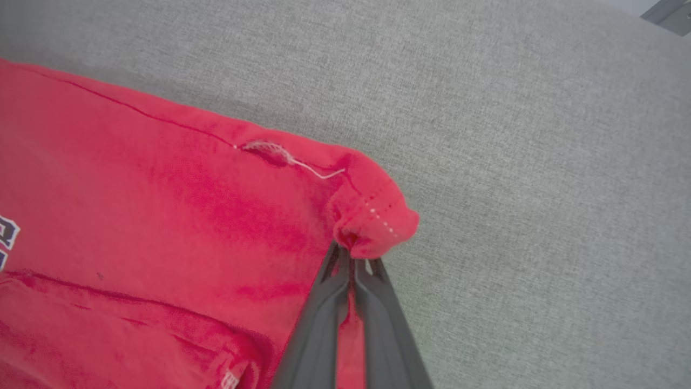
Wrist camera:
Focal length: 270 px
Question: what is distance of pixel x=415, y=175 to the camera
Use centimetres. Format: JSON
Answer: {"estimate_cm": 16.7}

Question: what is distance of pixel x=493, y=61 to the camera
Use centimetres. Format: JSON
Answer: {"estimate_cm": 18.2}

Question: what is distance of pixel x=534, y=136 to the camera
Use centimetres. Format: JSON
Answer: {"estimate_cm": 17.3}

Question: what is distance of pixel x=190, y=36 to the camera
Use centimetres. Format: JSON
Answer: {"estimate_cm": 18.0}

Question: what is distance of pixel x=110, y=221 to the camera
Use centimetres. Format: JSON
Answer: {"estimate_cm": 15.3}

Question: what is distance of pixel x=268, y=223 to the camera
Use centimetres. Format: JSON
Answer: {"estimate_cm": 14.4}

